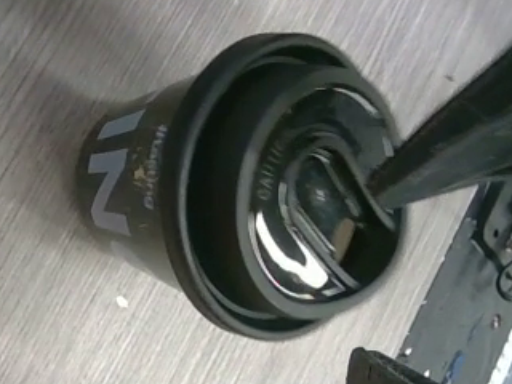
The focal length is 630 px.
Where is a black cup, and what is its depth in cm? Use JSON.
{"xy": [221, 183], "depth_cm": 16.0}
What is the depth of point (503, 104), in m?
0.124
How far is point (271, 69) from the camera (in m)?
0.167
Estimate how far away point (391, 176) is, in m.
0.154
